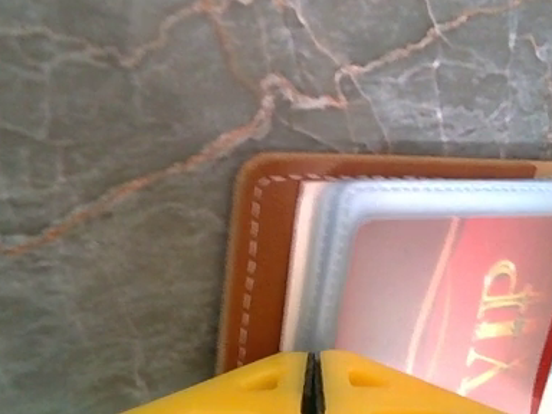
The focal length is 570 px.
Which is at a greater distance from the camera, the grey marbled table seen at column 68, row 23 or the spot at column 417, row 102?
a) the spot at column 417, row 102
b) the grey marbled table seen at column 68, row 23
a
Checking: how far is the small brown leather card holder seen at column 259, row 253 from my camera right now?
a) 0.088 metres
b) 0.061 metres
a
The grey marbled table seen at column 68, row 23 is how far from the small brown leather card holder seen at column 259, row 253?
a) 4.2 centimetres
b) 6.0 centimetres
a
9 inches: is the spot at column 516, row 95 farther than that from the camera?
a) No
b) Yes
a
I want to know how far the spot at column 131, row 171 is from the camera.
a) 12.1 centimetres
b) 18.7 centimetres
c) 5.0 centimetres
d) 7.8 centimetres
d
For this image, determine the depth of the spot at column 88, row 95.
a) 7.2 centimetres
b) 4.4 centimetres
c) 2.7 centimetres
a
